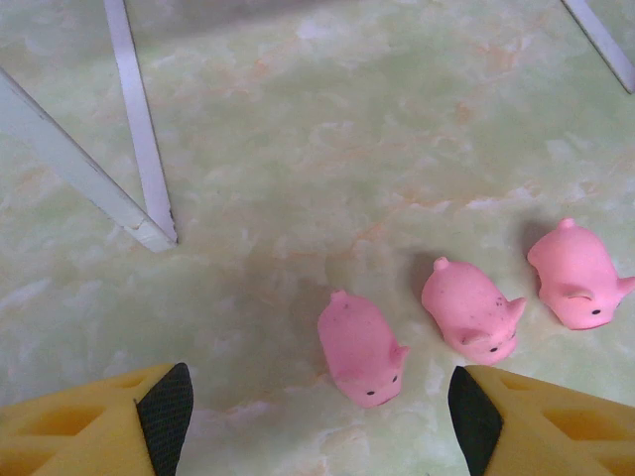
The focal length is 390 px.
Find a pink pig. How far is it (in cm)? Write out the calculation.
Location: (364, 354)
Endpoints: (326, 308), (395, 395)
Size in pixels = sqrt((395 - 326)^2 + (395 - 308)^2) = 111 px
Actual size ≈ 4.5 cm
Distance from the camera = focal length * actual size / size in pixels = 390 * 4.5 / 111 = 15.8 cm
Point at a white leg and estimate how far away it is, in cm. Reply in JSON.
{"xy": [25, 121], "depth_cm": 9.9}
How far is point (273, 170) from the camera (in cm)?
21.0
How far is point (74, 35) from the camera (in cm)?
24.1
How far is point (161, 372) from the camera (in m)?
0.084
